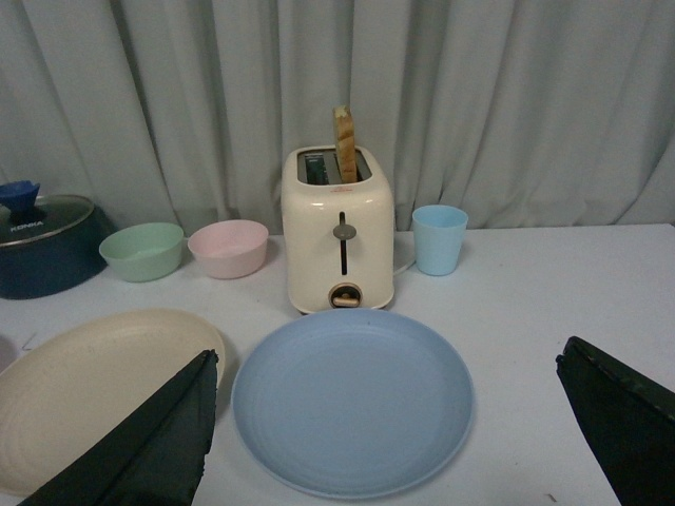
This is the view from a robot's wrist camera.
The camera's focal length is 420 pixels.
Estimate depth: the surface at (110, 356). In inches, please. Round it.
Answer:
about 18 inches
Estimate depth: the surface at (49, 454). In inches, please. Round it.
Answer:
about 14 inches
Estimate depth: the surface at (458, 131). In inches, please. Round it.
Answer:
about 24 inches
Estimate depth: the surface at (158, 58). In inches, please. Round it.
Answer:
about 22 inches
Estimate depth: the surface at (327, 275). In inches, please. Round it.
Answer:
about 19 inches
